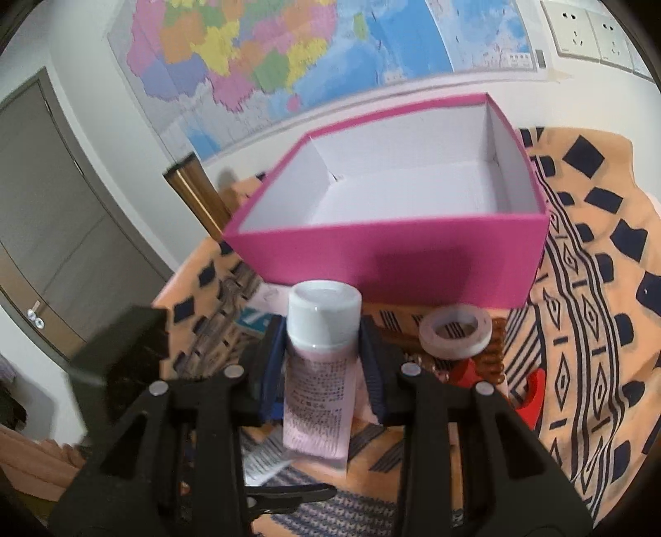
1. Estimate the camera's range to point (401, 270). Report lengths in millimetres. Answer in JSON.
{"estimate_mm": 196}
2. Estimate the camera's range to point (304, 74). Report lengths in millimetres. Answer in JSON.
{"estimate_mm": 356}
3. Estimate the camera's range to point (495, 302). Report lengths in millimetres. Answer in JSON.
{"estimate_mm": 178}
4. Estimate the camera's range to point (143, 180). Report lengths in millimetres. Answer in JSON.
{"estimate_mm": 863}
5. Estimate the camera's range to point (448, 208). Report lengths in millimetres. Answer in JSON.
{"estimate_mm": 301}
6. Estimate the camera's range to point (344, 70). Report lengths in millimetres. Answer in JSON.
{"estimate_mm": 326}
